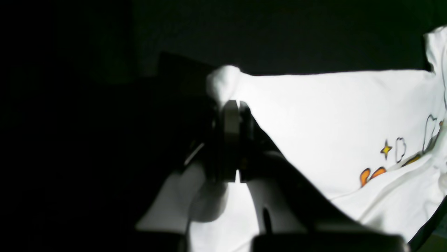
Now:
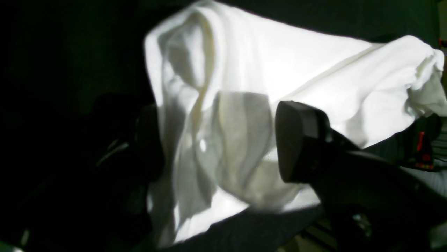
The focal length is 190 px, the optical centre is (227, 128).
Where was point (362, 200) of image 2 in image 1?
on the gripper
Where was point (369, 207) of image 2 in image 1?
on the gripper
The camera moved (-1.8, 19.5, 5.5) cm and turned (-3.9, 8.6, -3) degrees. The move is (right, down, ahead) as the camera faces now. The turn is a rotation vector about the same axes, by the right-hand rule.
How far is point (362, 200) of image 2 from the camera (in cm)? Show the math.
Match in image 1: it moves with the camera, so can't triangulate
Depth by eye ≈ 5.7 cm
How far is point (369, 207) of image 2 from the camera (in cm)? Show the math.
Match in image 1: it moves with the camera, so can't triangulate
Depth by eye ≈ 5.4 cm
